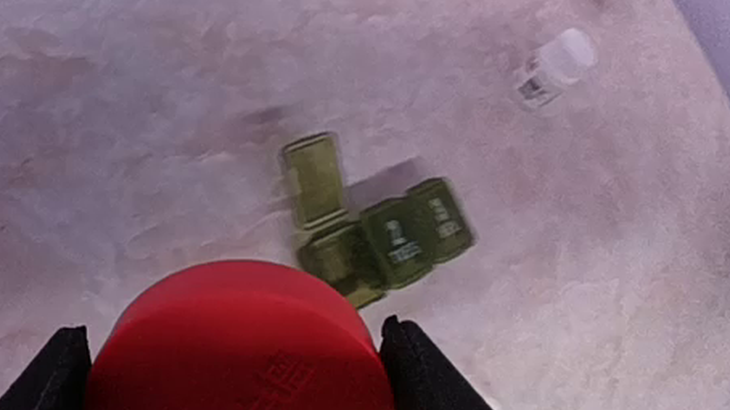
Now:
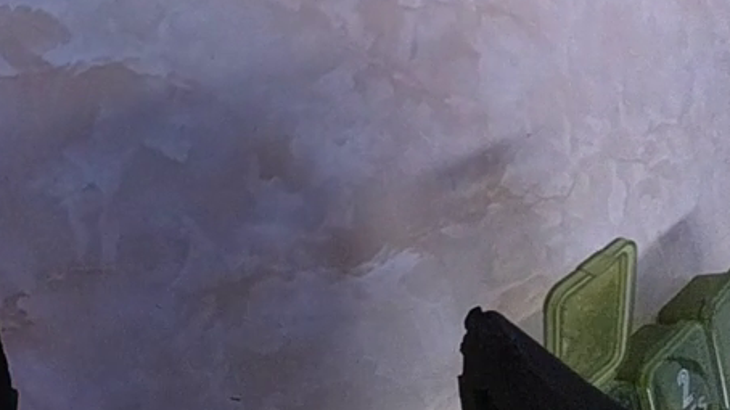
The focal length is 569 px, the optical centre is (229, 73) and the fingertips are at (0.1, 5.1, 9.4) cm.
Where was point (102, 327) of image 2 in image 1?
[70, 176]
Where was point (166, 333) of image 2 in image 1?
[101, 181]
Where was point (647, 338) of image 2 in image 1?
[371, 208]
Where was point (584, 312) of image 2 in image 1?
[305, 162]
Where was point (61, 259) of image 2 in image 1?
[51, 143]
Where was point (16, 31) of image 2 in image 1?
[31, 39]
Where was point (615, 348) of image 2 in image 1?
[330, 189]
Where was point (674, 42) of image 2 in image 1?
[405, 66]
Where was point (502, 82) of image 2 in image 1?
[280, 78]
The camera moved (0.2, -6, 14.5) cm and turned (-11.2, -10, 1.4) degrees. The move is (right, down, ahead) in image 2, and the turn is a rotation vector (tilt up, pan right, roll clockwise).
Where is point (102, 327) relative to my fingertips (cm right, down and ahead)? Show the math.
In image 1: (70, 176)
Lens distortion: large, but it has little effect on this depth
Corrected for the turn = (70, 176) rotated by (11.2, 10, -1.4) degrees = (176, 64)
Shift in y = 64 − 327 = -263 px
Pixels from centre = 64 − 73 = -9 px
Depth = (focal length × move down − pixels from centre × move ahead) / shift = (569 × (-6) − (-9) × 14.5) / (-263) = (-3414 − (-130.5)) / (-263) = -3283.5 / (-263) = 12.5 cm
Right of the camera ≈ -3.0 cm
Down from the camera ≈ 6.1 cm
Offset = (right, down, depth) − fingertips = (-3.0, 6.1, 12.5) − (0.1, 5.1, 9.4) = (-3.1, 1.0, 3.1) cm
Is that point where the fingertips would close? no
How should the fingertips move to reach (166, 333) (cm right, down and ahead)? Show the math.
In image 1: (101, 181)
Lens distortion: large, but it has little effect on this depth
Corrected for the turn = (101, 181) rotated by (11.2, 10, -1.4) degrees = (205, 69)
Shift in y = 69 − 333 = -264 px
Pixels from centre = 69 − 73 = -4 px
Depth = (focal length × move down − pixels from centre × move ahead) / shift = (569 × (-6) − (-4) × 14.5) / (-264) = (-3414 − (-58)) / (-264) = -3356 / (-264) = 12.7 cm
Right of the camera ≈ -1.5 cm
Down from the camera ≈ 6.3 cm
Offset = (right, down, depth) − fingertips = (-1.5, 6.3, 12.7) − (0.1, 5.1, 9.4) = (-1.6, 1.2, 3.3) cm
Is that point where the fingertips would close? no
